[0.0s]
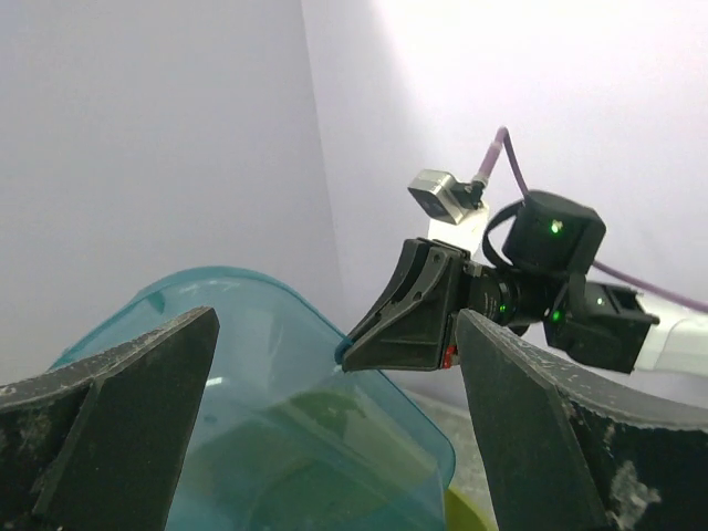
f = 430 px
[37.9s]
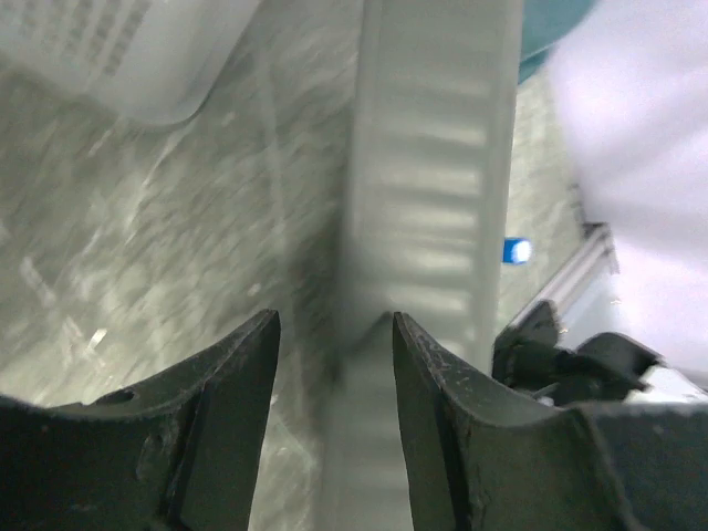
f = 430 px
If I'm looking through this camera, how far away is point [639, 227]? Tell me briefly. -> The camera is 25.4 in from point [639, 227].
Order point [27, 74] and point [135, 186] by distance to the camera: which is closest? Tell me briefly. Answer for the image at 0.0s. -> That would be point [27, 74].
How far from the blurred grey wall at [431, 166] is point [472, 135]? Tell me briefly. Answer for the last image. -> Estimated: 0.9 in.
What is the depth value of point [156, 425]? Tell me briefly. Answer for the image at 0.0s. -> Somewhere near 4.2 in.
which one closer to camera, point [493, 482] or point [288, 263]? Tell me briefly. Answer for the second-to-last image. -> Closer: point [493, 482]
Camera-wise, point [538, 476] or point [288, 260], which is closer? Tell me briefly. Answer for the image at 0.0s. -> Point [538, 476] is closer.
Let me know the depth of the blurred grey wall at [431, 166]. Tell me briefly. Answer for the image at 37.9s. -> Approximately 7.2 in.
